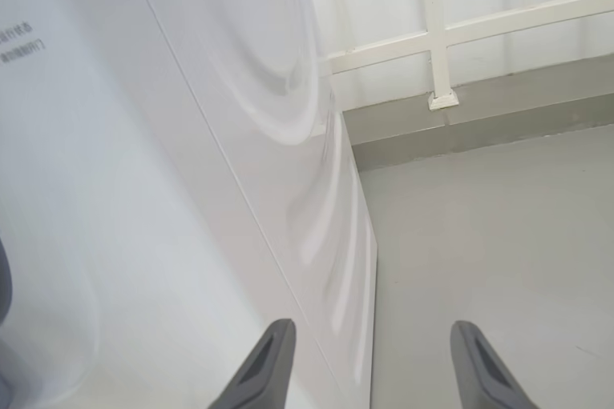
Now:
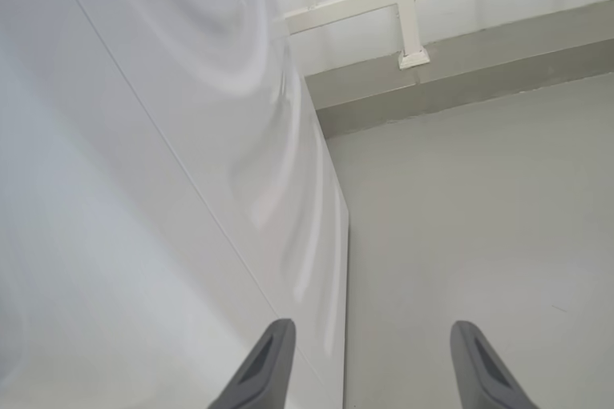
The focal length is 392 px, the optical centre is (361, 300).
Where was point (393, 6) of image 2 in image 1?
[426, 52]
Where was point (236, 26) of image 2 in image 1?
[294, 82]
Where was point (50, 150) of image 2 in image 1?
[155, 203]
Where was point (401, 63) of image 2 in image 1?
[431, 104]
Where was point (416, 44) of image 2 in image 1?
[446, 87]
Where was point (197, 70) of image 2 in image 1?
[265, 126]
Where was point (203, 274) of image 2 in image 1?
[265, 309]
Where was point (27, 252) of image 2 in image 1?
[115, 284]
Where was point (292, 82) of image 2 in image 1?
[335, 122]
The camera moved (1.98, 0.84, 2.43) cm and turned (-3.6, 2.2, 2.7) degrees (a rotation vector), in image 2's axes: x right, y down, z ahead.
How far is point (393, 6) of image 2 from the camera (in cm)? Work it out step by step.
Match in image 1: (426, 52)
Lens distortion: too large to triangulate
Depth by eye ≈ 89.9 cm
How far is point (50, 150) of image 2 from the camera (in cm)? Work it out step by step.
Match in image 1: (155, 203)
Lens distortion: too large to triangulate
Depth by eye ≈ 16.2 cm
